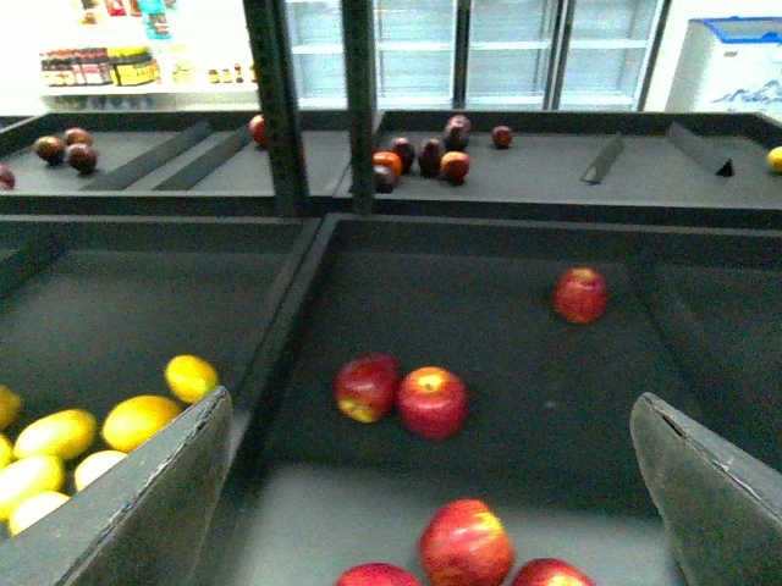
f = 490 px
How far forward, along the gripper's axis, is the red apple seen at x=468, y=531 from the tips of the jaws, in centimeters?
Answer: Roughly 19 centimeters.
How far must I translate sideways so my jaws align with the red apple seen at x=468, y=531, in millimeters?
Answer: Right by 60 millimeters.
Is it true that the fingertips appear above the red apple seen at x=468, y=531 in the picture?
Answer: Yes.
